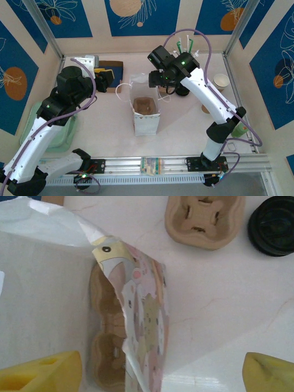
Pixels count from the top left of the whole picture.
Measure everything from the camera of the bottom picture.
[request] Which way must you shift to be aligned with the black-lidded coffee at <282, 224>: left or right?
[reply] right
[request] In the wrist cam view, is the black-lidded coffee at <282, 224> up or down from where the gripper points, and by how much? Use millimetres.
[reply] up: 9
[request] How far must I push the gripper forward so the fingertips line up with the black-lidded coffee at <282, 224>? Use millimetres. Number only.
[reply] 273
